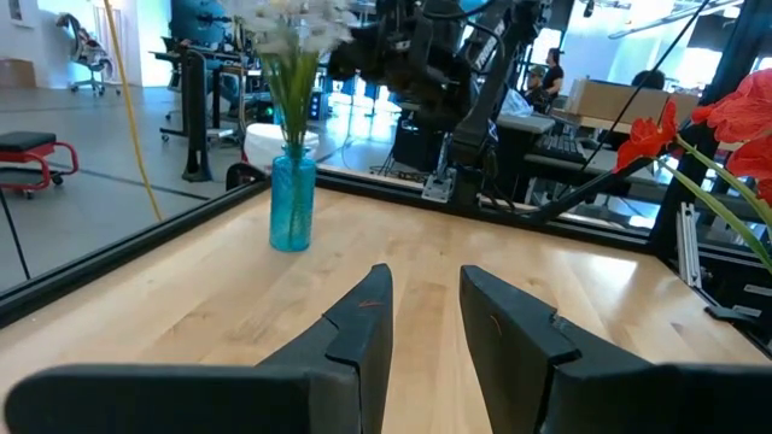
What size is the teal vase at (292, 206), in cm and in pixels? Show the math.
Physical size ~ 13.6 cm
Edge pixels: (291, 251), (294, 147)
Apparent size = sqrt((294 - 291)**2 + (251 - 147)**2) = 104 px
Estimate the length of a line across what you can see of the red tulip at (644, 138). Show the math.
Physical size ~ 2.3 cm
Edge pixels: (635, 120), (654, 156)
Apparent size = sqrt((654 - 635)**2 + (156 - 120)**2) = 41 px
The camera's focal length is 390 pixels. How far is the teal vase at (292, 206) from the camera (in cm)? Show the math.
Depth = focal length * physical size / apparent size = 390 * 13.6 / 104 = 51.0 cm
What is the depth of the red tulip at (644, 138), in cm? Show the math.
Depth = focal length * physical size / apparent size = 390 * 2.3 / 41 = 21.9 cm
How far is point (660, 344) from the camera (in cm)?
44.1
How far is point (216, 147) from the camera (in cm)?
427.1
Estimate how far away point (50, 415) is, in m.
0.04
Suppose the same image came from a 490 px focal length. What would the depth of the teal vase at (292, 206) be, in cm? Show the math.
Depth = focal length * physical size / apparent size = 490 * 13.6 / 104 = 64.1 cm
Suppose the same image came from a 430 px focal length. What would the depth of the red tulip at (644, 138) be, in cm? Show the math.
Depth = focal length * physical size / apparent size = 430 * 2.3 / 41 = 24.1 cm
